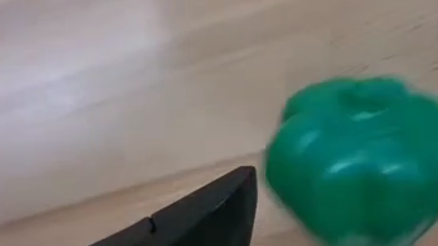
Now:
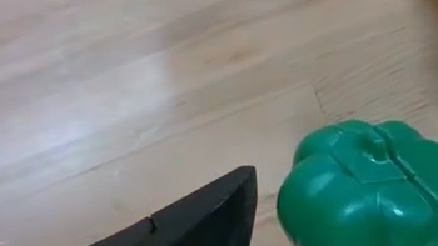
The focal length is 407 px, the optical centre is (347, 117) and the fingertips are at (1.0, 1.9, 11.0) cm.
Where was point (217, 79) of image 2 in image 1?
[218, 23]
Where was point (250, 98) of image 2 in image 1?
[254, 45]
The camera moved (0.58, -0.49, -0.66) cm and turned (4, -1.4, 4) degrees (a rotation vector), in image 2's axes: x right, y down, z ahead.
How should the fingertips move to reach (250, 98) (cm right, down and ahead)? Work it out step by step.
Same point in image 1: (254, 45)
Lens distortion: small
With the camera's turn undone = (254, 45) rotated by (-4, 1.4, -4) degrees = (261, 80)
Disparity in y = 80 - 98 = -18 px
Pixels from centre = 80 - 117 = -37 px
Depth = (focal length * move down - pixels from centre * move ahead) / disparity = (407 * (-0.49) - (-37) * (-0.66)) / (-18) = (-199.43 - 24.42) / (-18) = -223.85 / (-18) = 12.4 cm
Right of the camera = (x - centre x) * depth / focal length = (250 - 347) * 12.4 / 407 = -3.0 cm
Down from the camera = (y - centre y) * depth / focal length = (98 - 117) * 12.4 / 407 = -0.6 cm
From the fingertips = (right, down, depth) - fingertips = (-3.0, -0.6, 12.4) - (1.0, 1.9, 11.0) = (-4.0, -2.5, 1.4) cm
Would closing now pinch that exact spot? no
